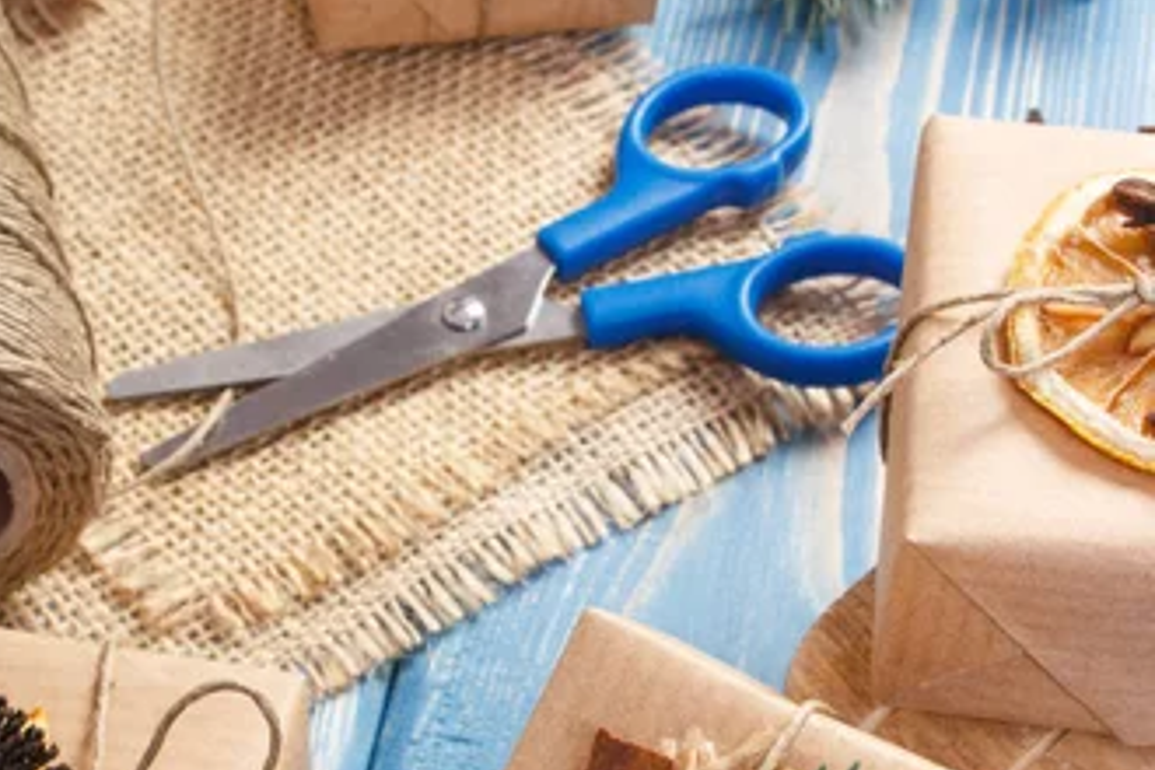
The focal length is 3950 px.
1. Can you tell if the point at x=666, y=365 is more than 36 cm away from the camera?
Yes.
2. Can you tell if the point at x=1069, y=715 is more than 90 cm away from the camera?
No.
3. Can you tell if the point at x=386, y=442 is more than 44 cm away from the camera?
Yes.
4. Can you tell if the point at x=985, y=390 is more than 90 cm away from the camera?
No.
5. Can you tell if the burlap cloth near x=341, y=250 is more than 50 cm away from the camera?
Yes.
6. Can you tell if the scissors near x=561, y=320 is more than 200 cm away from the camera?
No.
